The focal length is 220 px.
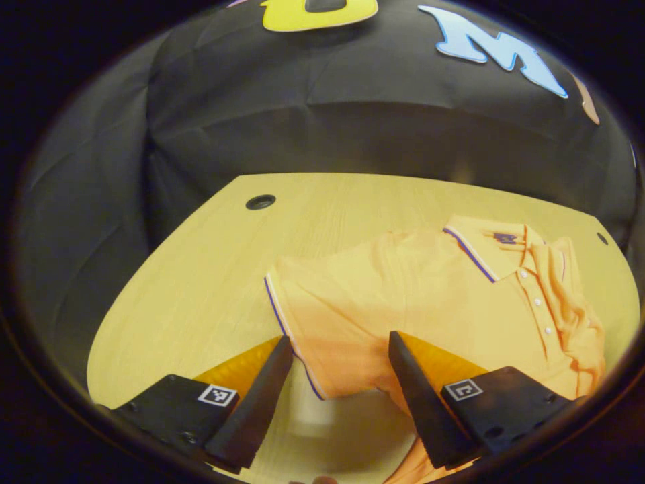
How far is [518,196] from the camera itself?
0.362 meters

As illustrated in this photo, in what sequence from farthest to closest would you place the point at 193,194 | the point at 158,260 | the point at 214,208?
the point at 193,194, the point at 214,208, the point at 158,260

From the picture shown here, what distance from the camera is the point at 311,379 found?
0.435 feet

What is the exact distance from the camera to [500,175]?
36.7 cm

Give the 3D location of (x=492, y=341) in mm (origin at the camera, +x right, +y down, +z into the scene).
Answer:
(149, 100, 126)

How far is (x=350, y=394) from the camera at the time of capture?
122mm

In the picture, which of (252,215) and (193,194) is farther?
(193,194)

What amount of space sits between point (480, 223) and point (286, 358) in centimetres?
33.3

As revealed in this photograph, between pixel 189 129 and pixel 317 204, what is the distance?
525mm

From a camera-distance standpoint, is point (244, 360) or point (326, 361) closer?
point (244, 360)

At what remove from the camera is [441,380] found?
7.0cm

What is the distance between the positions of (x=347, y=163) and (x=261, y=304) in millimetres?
400

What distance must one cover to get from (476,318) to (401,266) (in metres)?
0.105

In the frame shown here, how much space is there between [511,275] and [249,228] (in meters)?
0.377

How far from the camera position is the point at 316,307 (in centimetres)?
19.0

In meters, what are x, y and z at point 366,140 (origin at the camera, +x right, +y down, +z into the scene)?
(0.093, -0.254, 0.418)

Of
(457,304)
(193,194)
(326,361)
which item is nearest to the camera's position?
(326,361)

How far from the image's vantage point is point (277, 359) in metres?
0.110

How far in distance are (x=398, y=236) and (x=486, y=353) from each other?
0.195 meters

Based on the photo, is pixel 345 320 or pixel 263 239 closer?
pixel 345 320

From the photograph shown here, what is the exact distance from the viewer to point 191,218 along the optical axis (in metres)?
0.374

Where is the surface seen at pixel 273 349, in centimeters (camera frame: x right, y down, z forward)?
(-3.3, 7.9, 12.3)

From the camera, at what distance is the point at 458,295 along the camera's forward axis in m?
0.180
